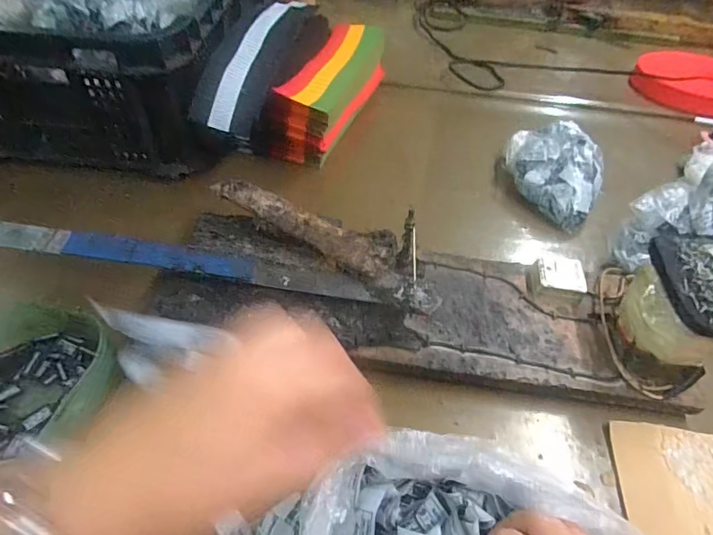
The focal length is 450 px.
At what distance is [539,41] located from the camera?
1.07m

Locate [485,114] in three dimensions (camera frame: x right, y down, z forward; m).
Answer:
(0.233, -0.274, 0.805)

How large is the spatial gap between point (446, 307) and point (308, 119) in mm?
334

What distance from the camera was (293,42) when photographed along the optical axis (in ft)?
2.25

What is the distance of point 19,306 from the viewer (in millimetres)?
442

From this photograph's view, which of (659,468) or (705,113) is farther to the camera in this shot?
(705,113)

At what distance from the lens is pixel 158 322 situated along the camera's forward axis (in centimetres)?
39.4

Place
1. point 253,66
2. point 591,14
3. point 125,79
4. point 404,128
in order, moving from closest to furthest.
point 125,79 → point 253,66 → point 404,128 → point 591,14

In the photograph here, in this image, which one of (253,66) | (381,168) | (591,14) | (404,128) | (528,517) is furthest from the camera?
(591,14)

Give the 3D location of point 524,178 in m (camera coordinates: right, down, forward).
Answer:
(0.231, -0.123, 0.615)

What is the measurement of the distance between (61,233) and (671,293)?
575mm

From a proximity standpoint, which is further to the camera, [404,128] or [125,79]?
[404,128]

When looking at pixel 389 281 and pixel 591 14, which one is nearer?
pixel 389 281

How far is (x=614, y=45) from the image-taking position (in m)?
1.17

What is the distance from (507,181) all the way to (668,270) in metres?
0.32

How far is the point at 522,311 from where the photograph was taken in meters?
0.46

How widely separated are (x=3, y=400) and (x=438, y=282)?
0.42m

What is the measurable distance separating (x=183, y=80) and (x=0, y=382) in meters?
0.38

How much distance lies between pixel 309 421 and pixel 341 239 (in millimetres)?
271

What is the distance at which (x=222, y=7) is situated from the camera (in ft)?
2.15

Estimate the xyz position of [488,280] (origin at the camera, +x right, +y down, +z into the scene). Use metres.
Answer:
(0.143, 0.014, 0.484)

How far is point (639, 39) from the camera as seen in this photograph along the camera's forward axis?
1.14 meters

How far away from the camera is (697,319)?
0.34 metres
